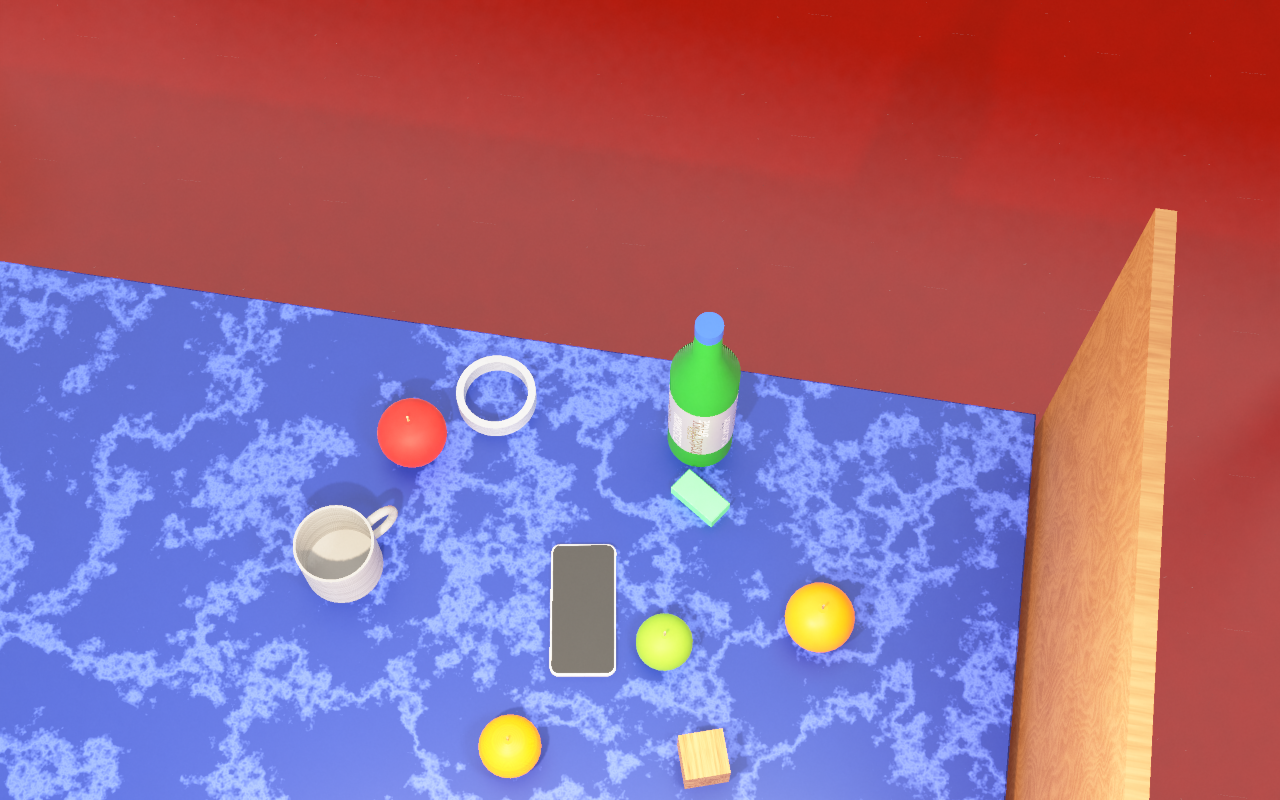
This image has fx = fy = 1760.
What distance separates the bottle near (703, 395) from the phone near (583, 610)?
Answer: 0.29 m
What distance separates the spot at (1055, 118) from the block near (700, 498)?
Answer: 1.45 m
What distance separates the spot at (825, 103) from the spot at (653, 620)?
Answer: 1.48 m
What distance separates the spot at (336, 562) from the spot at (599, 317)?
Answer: 1.07 m
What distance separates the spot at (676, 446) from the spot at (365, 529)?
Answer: 0.37 m
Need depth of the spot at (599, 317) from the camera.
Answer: 2.98 m
